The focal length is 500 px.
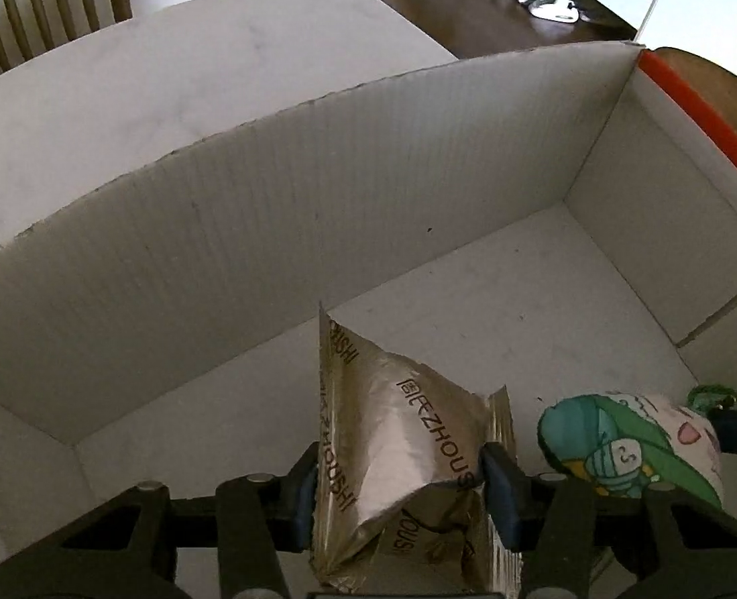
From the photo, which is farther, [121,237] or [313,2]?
[313,2]

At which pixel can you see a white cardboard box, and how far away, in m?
(290, 202), 0.151 m

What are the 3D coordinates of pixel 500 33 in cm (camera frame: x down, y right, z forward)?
(-103.9, 49.0, 170.8)

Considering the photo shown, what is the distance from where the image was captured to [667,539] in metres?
0.07

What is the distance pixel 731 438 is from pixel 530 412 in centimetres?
8.7

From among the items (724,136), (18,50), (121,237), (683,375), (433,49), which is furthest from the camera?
(18,50)

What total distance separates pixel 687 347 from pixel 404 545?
0.17 metres

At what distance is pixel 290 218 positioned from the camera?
0.515 ft

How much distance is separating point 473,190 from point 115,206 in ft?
0.46

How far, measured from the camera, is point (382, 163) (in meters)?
0.16

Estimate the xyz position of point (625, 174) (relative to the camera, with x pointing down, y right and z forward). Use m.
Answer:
(-0.061, 0.119, 0.209)

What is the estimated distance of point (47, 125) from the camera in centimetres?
27.7

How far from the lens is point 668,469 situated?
0.13m

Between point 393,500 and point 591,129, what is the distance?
0.595ft

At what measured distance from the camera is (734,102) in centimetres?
33.6

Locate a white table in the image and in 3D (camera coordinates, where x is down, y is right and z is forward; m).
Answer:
(143, 82), at (-0.150, -0.155, 0.297)

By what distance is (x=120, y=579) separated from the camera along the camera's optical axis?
59 millimetres

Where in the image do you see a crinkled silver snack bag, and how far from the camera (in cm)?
[404, 444], 14.0 cm

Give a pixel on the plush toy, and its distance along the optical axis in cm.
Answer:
(626, 447), 14.2 cm

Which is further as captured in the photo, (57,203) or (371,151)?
(57,203)

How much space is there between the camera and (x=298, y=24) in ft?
1.10
